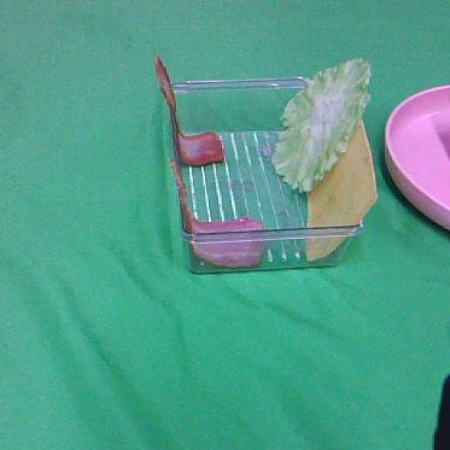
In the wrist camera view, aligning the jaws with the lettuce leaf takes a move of 113 mm to the right and 6 mm up.
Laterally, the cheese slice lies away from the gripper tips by 115 mm to the right.
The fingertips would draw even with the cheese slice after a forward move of 333 mm.
